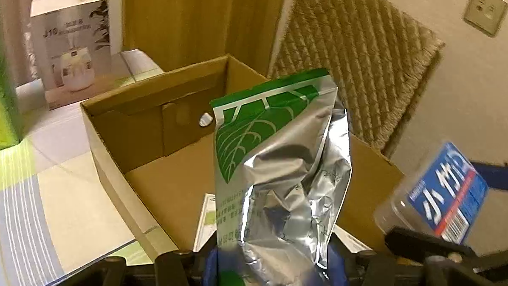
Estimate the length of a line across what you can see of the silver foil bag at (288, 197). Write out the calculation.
Real size ≈ 5.7 cm
Endpoints: (216, 200), (344, 195)
Apparent size = √((344 - 216)² + (200 - 195)²) = 128 px
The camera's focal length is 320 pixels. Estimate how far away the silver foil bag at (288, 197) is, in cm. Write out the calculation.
Distance = focal length × real size / apparent size = 320 × 5.7 / 128 = 14.2 cm
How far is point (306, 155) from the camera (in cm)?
14.0
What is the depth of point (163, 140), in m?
0.41
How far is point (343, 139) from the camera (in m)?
0.15
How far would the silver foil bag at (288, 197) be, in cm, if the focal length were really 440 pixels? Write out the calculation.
Distance = focal length × real size / apparent size = 440 × 5.7 / 128 = 19.6 cm
